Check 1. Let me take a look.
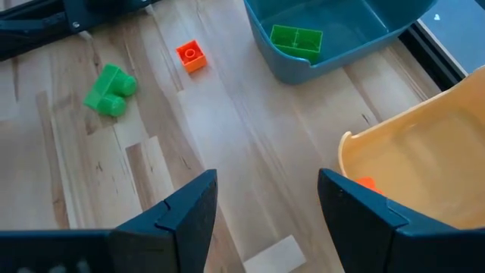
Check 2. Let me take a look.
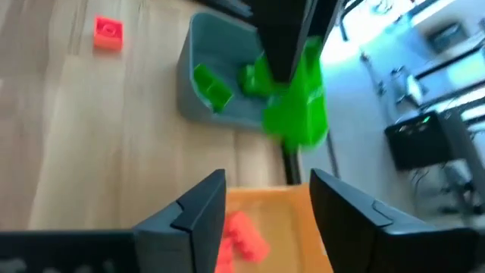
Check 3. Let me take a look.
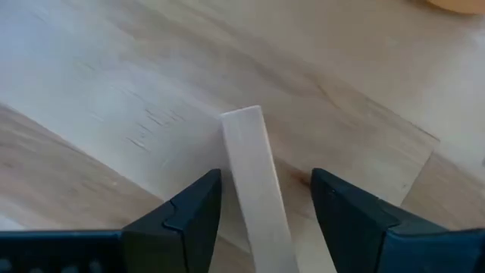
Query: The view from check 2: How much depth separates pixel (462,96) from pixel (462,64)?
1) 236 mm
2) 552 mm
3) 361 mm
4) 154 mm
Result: 2)
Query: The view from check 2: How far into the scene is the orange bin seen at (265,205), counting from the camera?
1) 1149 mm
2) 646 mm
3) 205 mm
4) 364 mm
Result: 4)
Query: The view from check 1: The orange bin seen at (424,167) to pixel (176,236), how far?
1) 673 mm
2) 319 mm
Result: 2)
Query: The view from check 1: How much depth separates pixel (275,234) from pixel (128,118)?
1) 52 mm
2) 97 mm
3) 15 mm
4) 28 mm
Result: 1)
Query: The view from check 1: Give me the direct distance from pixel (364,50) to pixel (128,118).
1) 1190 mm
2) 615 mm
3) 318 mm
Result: 3)
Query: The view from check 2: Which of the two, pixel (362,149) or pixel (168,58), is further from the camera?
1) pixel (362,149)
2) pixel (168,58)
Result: 1)
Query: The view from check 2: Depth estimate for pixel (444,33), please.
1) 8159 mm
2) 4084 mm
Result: 2)
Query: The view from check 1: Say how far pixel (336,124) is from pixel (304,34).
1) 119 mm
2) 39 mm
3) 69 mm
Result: 1)
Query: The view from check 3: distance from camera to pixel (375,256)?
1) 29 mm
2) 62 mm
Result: 2)
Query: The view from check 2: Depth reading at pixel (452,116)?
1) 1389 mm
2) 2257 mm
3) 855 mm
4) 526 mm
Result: 2)
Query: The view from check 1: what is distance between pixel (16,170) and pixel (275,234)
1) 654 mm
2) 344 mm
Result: 2)
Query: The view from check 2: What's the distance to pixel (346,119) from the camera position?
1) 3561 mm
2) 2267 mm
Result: 2)
